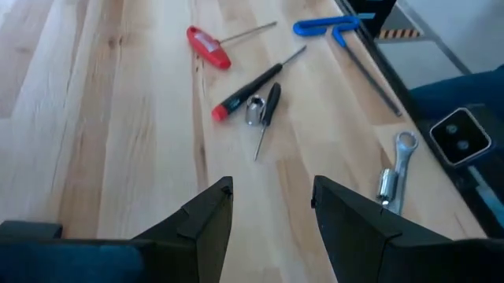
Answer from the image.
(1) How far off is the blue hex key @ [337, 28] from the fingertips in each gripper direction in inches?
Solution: Relative to the gripper's fingertips, the blue hex key @ [337, 28] is positioned 4.1 inches to the right, 3.4 inches up and 11.3 inches forward.
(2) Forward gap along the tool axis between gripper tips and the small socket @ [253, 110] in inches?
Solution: The gripper's remaining advance to be level with the small socket @ [253, 110] is 5.7 inches.
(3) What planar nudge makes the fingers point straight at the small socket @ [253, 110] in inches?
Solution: Pointing the fingers straight at the small socket @ [253, 110] calls for a shift of 0.4 inches to the left and 0.1 inches up.
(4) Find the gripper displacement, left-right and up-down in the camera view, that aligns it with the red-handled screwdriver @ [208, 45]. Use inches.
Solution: In the wrist camera view, aligning the jaws with the red-handled screwdriver @ [208, 45] takes a move of 2.5 inches to the left and 2.4 inches up.
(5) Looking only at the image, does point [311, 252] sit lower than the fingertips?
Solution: Yes.
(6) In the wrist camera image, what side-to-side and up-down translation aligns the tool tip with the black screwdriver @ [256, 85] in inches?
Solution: Pointing the fingers straight at the black screwdriver @ [256, 85] calls for a shift of 0.3 inches to the left and 0.8 inches up.
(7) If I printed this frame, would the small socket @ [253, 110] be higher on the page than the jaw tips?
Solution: Yes.
